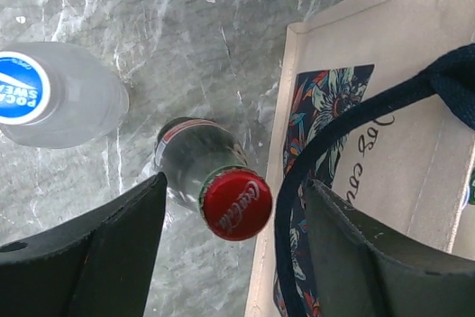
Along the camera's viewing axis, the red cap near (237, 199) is 13 centimetres out.
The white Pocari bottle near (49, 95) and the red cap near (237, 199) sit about 9 centimetres from each other.
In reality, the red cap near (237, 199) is 3 centimetres wide.
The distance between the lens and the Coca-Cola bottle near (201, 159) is 17 centimetres.
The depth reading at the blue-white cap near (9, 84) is 14 centimetres.
